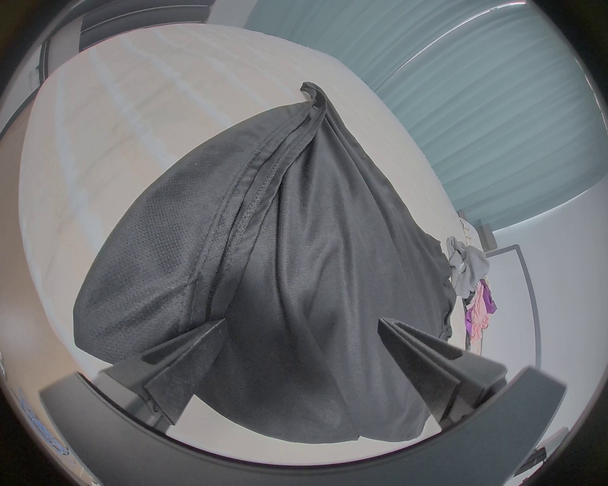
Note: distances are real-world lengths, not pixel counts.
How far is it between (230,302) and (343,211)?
13.9 cm

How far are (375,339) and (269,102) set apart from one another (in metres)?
0.321

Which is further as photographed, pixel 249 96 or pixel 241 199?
pixel 249 96

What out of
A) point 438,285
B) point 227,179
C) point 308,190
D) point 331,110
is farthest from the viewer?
point 438,285

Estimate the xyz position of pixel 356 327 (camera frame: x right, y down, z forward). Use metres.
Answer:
(0.049, 0.079, 0.139)

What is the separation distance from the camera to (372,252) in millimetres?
184

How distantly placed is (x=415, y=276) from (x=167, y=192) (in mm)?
324

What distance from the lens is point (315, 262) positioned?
134mm

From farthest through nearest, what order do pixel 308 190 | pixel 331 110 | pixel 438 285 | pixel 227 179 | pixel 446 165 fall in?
pixel 446 165
pixel 438 285
pixel 331 110
pixel 308 190
pixel 227 179

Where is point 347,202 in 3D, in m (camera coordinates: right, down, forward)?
(0.051, -0.047, 0.183)

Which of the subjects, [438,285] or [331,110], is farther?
[438,285]

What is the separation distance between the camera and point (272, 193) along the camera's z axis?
0.131m

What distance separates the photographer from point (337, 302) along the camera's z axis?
0.442 ft

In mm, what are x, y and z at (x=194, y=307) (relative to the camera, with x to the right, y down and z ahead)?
(-64, 38, 82)

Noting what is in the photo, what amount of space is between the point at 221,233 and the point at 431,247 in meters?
0.377

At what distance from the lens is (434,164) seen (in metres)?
1.086

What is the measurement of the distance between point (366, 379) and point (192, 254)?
0.187m

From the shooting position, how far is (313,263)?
0.132 meters

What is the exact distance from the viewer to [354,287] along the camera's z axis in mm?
152

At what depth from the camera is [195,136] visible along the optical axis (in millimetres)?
116

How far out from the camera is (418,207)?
0.358 metres

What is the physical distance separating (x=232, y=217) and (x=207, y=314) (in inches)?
2.61

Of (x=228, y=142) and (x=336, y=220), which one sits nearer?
(x=228, y=142)
